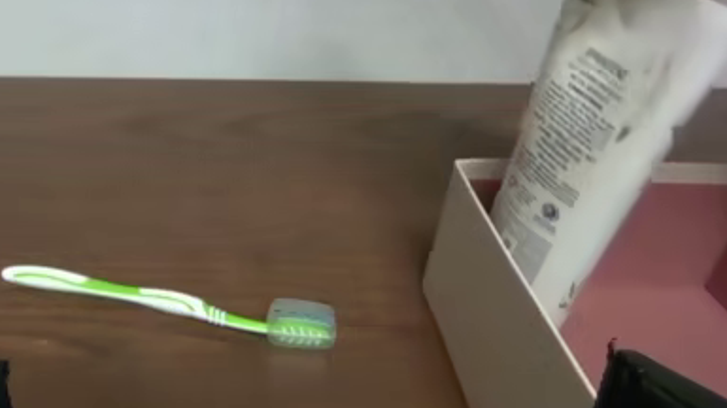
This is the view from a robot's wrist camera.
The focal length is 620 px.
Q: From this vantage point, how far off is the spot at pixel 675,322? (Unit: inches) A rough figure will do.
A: 15 inches
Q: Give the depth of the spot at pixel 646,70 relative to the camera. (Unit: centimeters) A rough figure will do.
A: 24 centimeters
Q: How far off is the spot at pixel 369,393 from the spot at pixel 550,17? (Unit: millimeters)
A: 478 millimeters
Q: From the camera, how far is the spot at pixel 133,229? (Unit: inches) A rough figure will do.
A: 15 inches
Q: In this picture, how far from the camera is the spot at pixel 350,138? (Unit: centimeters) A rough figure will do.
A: 53 centimeters
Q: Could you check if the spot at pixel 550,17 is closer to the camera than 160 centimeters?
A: yes
